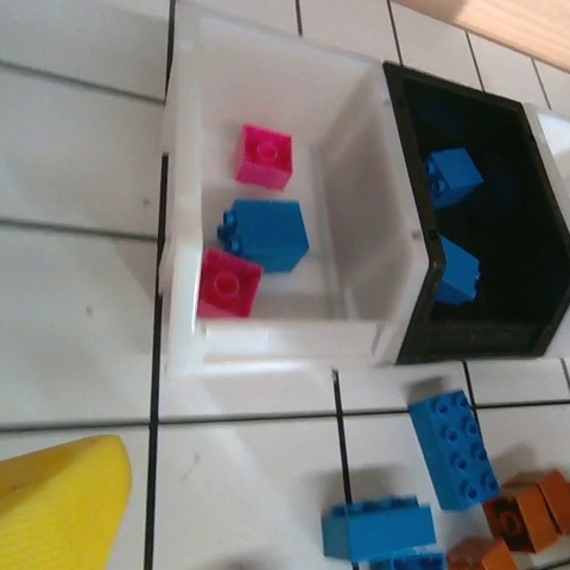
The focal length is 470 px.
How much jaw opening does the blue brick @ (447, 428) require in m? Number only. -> 0.04
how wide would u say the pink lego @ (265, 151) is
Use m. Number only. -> 0.03
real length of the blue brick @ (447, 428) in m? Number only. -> 0.06
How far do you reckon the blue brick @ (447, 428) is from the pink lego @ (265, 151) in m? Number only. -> 0.20
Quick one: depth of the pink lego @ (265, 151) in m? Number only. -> 0.29
